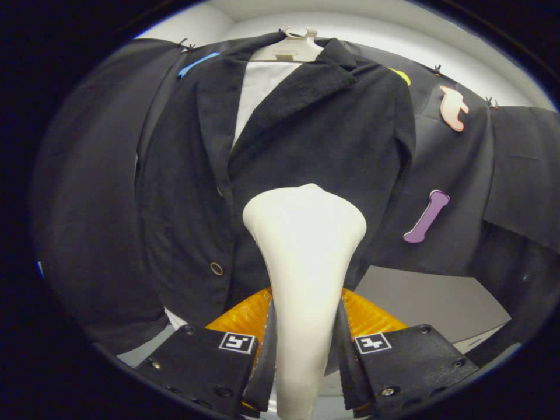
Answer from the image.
Pixel 419,133 further away than pixel 410,234?
Answer: no
If I'm looking through this camera, how far away is pixel 459,188? Report lengths in centimetres. No need to be exact. Reply in plain English.
Answer: 56cm, roughly.
Could you estimate how much farther pixel 433,168 is from the camera than pixel 347,315? Report lengths in centimetres. No need to be exact. Reply in plain English.
Answer: Just about 48cm.
Please report the distance between the lens and pixel 403,231. Report lengths in centimetres. No need to be exact. Reply in plain English.
Answer: Maybe 70cm.
What's the depth to pixel 443,209? Report lengths in centimetres. No need to be exact. Reply in plain English.
Answer: That's 62cm.
Distance from pixel 347,315 to pixel 419,133? Report lengths in centimetres. No need to be exact. Reply in plain English.
Answer: I get 80cm.
